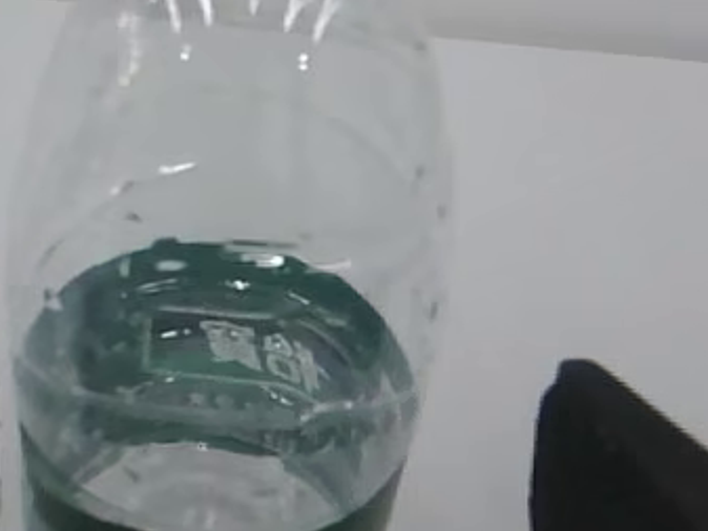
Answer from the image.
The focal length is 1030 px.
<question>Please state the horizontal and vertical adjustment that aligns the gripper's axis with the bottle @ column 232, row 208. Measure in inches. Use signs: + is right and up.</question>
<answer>[-0.2, -2.5]</answer>
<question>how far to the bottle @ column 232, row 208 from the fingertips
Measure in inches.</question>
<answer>7.7</answer>
